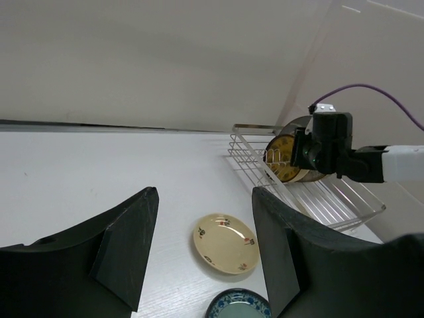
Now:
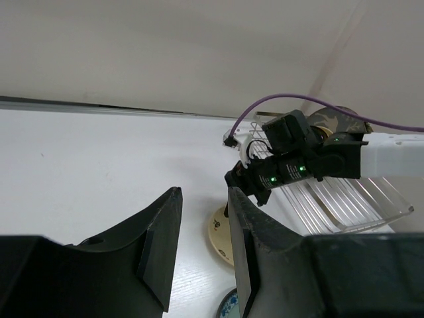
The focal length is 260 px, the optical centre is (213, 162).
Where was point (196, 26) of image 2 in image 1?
[173, 46]
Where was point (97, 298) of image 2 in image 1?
on the gripper
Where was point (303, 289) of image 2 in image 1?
on the gripper
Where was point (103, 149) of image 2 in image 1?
[86, 166]
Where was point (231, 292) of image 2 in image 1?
[218, 296]
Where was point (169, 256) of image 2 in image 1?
on the gripper
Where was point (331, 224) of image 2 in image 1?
hidden
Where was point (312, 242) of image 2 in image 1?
on the gripper
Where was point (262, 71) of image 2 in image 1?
[238, 86]
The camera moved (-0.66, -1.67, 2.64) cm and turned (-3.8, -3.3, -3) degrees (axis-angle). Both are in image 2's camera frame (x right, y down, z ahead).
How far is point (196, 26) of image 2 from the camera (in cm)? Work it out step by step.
Match in image 1: (173, 46)
Lens distortion: small
With the camera's turn undone = (173, 46) rotated by (3.8, 3.3, 3) degrees = (194, 24)
Parallax in x = 194 − 196 = -2 px, too small to triangulate
Depth ≈ 67.3 cm
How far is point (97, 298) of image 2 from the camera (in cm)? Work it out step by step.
Match in image 1: it moves with the camera, so can't triangulate
Depth ≈ 5.2 cm
